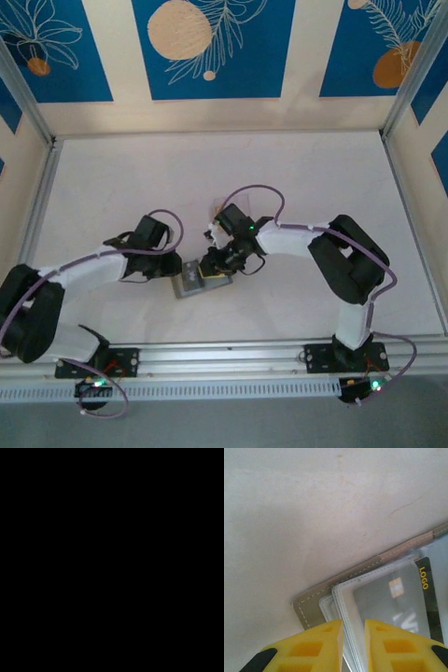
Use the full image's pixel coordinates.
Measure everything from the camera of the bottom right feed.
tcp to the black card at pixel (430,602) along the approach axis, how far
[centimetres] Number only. 3.5
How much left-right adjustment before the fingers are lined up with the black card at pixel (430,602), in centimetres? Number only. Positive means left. -5.5
